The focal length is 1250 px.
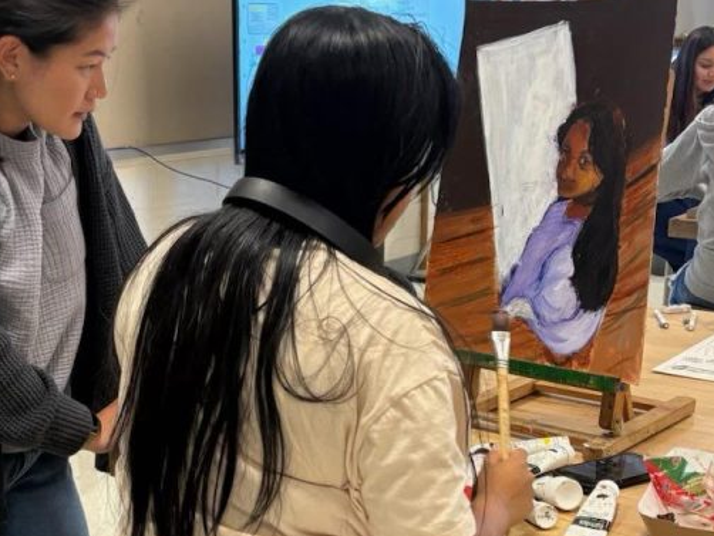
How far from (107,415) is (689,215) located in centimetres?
269

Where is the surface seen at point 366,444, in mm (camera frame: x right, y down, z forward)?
(8, 153, 1078)

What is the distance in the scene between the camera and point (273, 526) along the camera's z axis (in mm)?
1131

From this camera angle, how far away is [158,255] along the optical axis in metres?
1.16

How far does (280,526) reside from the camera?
113cm

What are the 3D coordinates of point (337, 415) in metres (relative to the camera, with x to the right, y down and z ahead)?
(-0.02, 0.13, 1.08)

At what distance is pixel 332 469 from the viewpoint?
3.63ft

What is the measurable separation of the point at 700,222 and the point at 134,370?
2657 millimetres

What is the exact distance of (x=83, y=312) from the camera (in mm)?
1698

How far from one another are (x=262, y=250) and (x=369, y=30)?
8.2 inches

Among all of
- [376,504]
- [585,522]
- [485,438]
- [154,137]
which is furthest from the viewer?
[154,137]

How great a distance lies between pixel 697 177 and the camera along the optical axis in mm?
3692

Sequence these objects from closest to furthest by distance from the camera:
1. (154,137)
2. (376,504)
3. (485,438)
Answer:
1. (376,504)
2. (485,438)
3. (154,137)

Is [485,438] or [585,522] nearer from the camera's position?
[585,522]

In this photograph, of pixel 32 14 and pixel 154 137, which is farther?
pixel 154 137

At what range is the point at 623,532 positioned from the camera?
1345 millimetres

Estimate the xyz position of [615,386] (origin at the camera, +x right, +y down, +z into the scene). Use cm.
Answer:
(33, 15, 160)

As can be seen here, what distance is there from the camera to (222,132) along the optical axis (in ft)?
16.0

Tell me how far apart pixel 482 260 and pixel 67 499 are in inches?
26.5

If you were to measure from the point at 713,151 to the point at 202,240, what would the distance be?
8.69ft

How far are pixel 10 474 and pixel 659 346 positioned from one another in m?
1.11

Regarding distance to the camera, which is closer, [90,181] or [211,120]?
[90,181]

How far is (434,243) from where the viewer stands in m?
1.71
